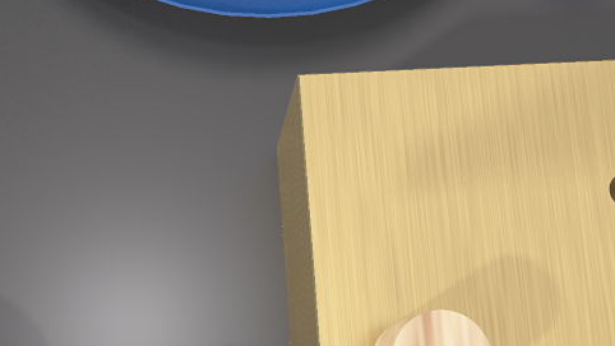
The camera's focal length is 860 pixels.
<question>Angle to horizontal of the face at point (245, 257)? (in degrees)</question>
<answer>0°</answer>
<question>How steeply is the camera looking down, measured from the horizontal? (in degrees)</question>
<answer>75°</answer>
